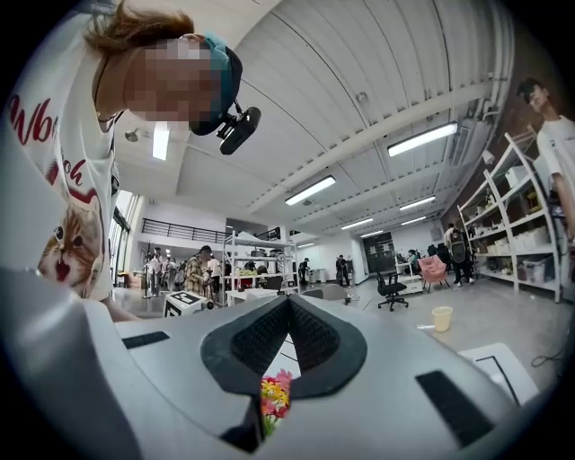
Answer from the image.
1. Depth estimate for point (323, 190), please. Tell me briefly.
Point (323, 190) has a depth from the camera of 3.36 m.
2. Determine whether point (346, 258) is positioned farther from the camera than point (303, 176). Return a boolean.
True
3. Give the depth of point (364, 170) relative to the camera. Tell me briefly.
Point (364, 170) lies at roughly 2.64 m from the camera.
4. Which one is less deep in the scene, point (354, 216) or point (370, 299)? Tell me briefly.
The nearer to the camera, of point (354, 216) and point (370, 299), is point (370, 299).
